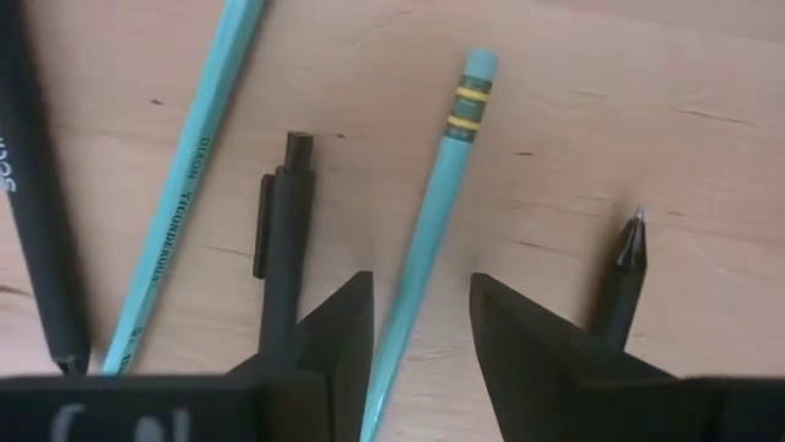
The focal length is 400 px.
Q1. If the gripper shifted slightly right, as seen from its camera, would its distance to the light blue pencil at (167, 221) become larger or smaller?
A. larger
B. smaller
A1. A.

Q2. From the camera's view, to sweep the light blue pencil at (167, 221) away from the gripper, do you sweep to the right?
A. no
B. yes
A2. A.

